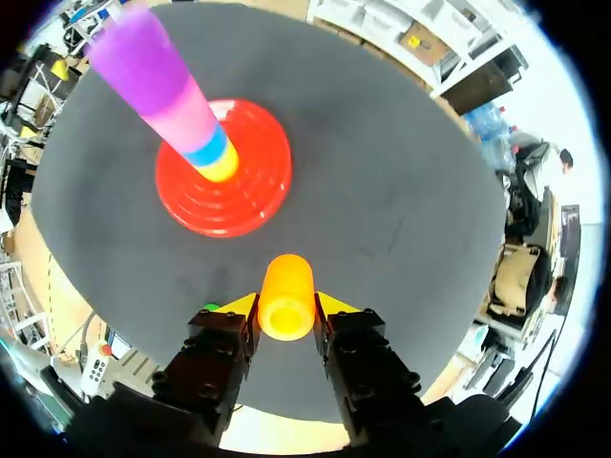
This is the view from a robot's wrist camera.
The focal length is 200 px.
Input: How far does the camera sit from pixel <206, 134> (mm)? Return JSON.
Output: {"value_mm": 121}
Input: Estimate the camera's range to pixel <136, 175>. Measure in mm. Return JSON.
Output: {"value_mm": 221}
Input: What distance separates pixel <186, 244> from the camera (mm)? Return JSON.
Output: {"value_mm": 231}
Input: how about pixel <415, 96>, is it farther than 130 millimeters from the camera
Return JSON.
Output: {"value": true}
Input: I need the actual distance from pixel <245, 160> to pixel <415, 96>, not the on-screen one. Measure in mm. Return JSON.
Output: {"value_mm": 326}
